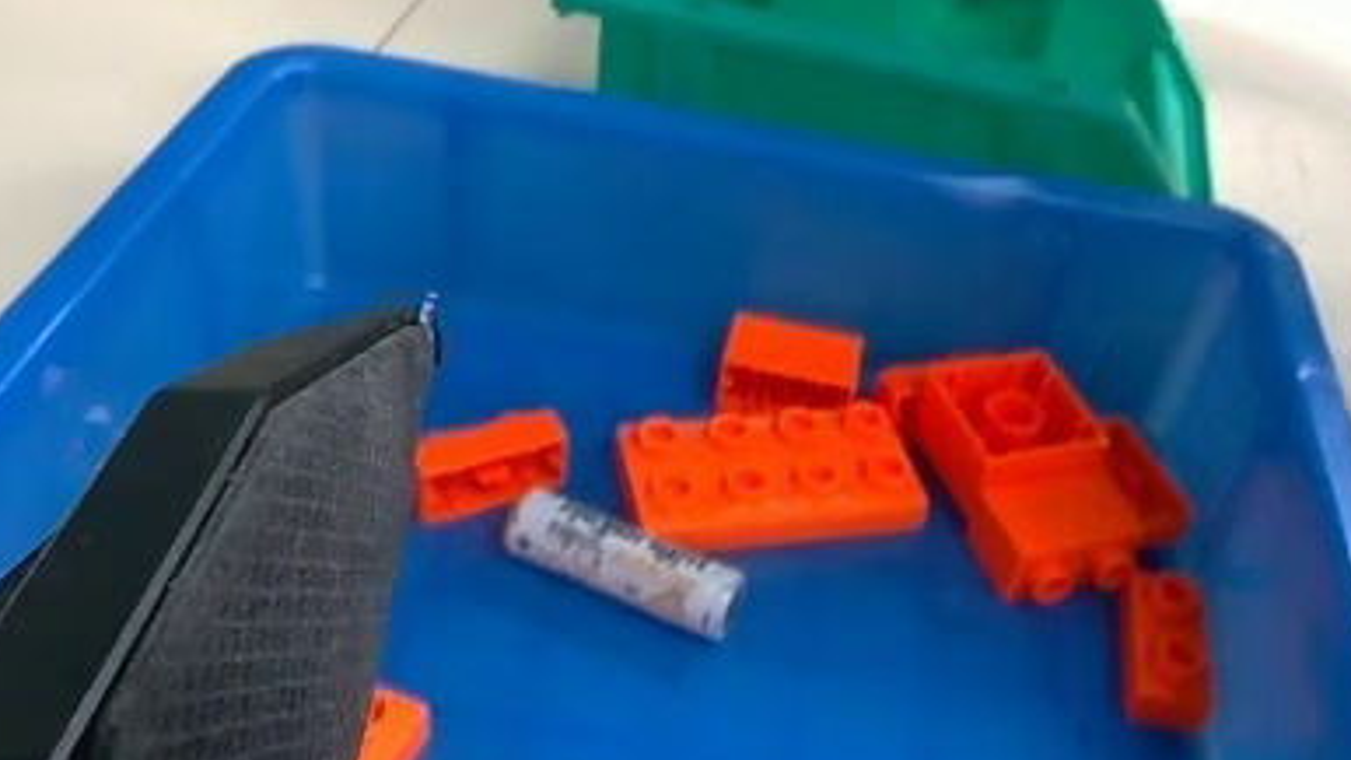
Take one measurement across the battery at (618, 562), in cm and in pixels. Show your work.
Physical size ≈ 4.8 cm
Opposite edges: (505, 515), (732, 609)
Size in the image = √((732 - 505)² + (609 - 515)²) = 246 px
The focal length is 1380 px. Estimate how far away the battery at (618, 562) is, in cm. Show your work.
Distance = focal length · physical size / size in the image = 1380 · 4.8 / 246 = 26.9 cm
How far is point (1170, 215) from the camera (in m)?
0.304
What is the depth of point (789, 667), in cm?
26.4
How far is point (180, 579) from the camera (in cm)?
6.3
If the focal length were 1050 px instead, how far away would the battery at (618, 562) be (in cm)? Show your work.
Distance = focal length · physical size / size in the image = 1050 · 4.8 / 246 = 20.5 cm
